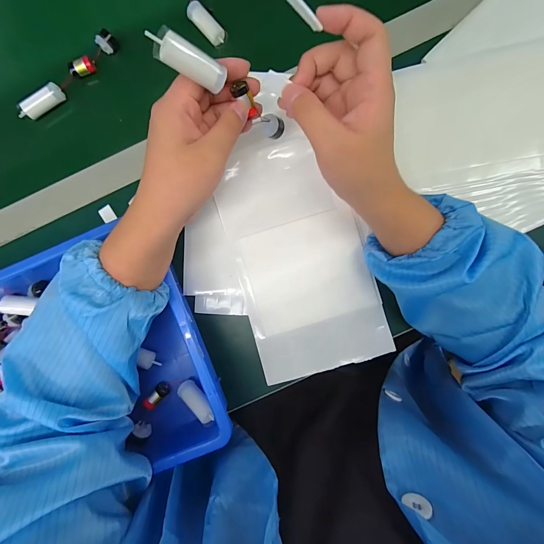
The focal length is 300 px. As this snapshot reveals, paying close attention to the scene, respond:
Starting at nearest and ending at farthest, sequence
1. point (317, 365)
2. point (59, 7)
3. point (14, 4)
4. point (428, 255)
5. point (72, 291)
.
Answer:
point (72, 291) < point (428, 255) < point (317, 365) < point (14, 4) < point (59, 7)

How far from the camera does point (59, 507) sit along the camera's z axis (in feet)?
0.713

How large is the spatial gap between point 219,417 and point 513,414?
260mm

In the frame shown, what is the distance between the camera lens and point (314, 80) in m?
0.253

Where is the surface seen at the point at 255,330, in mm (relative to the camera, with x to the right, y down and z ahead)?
(-19, 66, 346)

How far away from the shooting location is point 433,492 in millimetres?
235

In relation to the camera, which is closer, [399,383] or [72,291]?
[72,291]

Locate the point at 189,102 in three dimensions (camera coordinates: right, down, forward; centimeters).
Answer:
(-6.5, -13.5, 23.4)

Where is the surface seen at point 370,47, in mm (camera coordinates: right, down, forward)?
(71, -163, 215)

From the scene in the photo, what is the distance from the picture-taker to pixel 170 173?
23.2 centimetres

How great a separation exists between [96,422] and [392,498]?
25.3 centimetres

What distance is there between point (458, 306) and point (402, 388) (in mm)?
150

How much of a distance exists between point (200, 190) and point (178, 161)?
0.029 metres

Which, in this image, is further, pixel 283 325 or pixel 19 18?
pixel 19 18

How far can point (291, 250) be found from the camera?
1.131 feet

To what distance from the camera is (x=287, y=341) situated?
346 millimetres

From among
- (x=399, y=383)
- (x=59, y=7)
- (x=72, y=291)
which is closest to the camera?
(x=72, y=291)

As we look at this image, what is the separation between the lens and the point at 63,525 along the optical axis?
0.214 meters

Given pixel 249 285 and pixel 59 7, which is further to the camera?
pixel 59 7

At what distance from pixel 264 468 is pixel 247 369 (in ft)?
0.317

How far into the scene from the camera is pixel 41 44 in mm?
742

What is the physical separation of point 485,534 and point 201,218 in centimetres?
35.0

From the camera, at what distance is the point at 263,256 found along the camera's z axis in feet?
1.138
